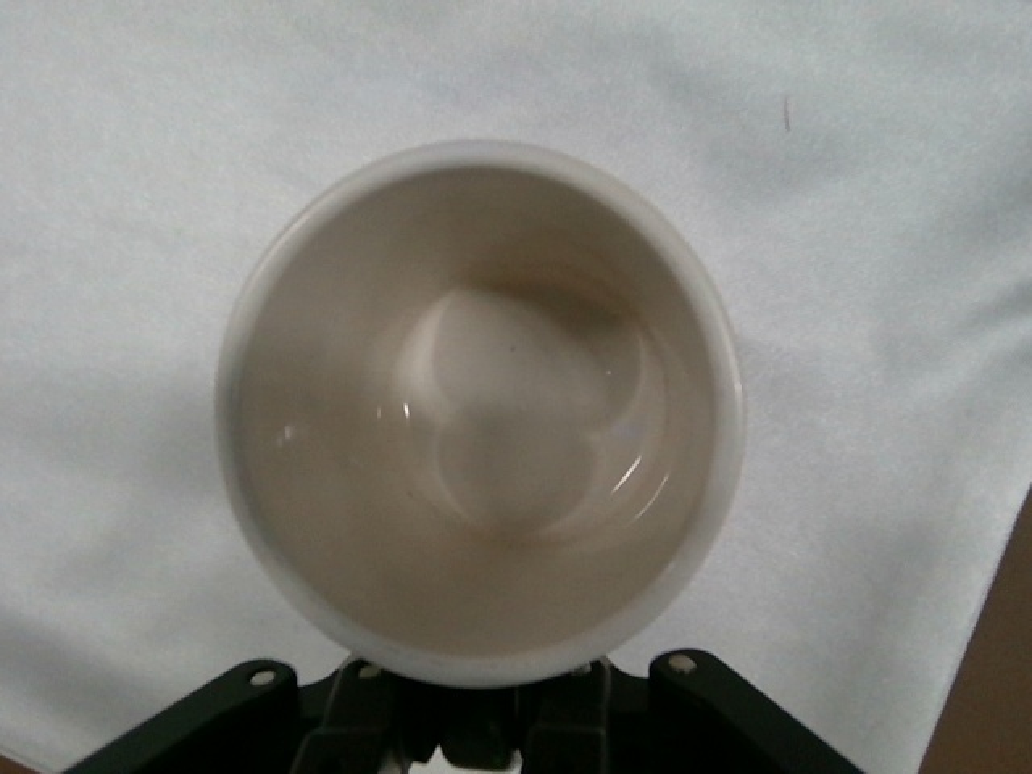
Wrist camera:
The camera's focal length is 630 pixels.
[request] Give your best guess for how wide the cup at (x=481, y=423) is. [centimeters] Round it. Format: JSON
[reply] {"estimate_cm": 10}
